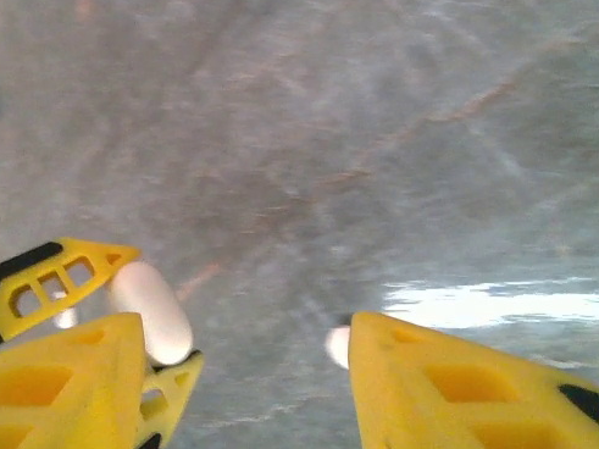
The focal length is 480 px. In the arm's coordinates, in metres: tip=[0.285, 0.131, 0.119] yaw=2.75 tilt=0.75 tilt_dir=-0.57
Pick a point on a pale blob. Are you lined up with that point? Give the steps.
Pale blob: at (338, 345)
Going straight down, the gripper lands at: (447, 184)
Error right in the picture ≈ -0.032 m
Error up in the picture ≈ -0.082 m
Picture right, in the arm's axes = (cos(yaw), sin(yaw)) = (cos(2.75), sin(2.75)) = (-0.924, 0.382)
Picture up, in the arm's axes = (-sin(yaw), cos(yaw)) = (-0.382, -0.924)
Move = error right × picture right + error up × picture up = -0.032 × (-0.924, 0.382) + (-0.082) × (-0.382, -0.924) = (0.061, 0.064) m
Goal = tip + move = (0.285, 0.131) + (0.061, 0.064) = (0.346, 0.195) m
Length of the move = √(0.061² + 0.064²) = 0.088 m
Lined up (within 0.02 m)? 0.088 ≥ 0.02, so no
